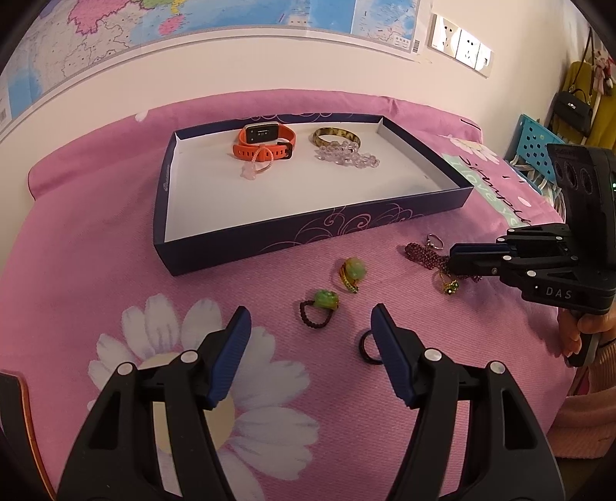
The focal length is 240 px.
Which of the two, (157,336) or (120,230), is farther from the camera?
(120,230)

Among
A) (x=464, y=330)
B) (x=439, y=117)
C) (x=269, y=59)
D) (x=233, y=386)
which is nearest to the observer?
(x=233, y=386)

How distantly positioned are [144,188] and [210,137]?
0.328 feet

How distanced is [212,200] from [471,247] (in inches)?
8.50

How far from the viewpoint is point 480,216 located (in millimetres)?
229

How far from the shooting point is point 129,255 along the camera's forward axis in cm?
14.3

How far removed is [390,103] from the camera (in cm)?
37.3

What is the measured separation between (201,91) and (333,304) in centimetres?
35.1

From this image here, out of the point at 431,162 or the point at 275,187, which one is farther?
the point at 431,162

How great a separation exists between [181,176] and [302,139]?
0.154m

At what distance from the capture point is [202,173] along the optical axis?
21.3 centimetres

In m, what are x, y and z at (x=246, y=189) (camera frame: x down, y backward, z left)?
(-0.053, -0.202, 0.057)

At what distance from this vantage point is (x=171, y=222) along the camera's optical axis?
0.548 ft

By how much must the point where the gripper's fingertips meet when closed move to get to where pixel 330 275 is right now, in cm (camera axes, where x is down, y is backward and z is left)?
(-1.7, -2.5, -1.4)

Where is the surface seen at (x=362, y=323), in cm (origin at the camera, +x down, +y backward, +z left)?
(4.5, -13.6, -3.2)

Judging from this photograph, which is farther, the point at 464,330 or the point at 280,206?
the point at 280,206

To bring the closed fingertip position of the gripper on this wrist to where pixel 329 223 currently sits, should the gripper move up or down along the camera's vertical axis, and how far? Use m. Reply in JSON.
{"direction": "up", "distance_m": 0.052}

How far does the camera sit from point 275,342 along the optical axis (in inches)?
4.82

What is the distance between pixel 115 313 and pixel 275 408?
0.389 feet

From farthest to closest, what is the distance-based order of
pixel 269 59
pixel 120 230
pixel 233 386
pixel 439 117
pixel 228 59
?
pixel 439 117 > pixel 269 59 > pixel 228 59 > pixel 120 230 > pixel 233 386

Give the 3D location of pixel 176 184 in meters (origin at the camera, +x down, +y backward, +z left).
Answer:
(-0.062, -0.198, 0.130)

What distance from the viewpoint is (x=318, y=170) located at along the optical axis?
0.767 ft

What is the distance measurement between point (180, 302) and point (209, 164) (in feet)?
0.516

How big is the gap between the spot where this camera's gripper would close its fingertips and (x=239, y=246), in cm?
5.9

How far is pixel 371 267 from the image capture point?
0.537ft

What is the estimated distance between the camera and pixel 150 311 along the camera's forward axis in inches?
4.75

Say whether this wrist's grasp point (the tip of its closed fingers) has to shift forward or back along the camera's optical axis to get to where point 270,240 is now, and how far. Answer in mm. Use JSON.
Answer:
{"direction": "forward", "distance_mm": 21}
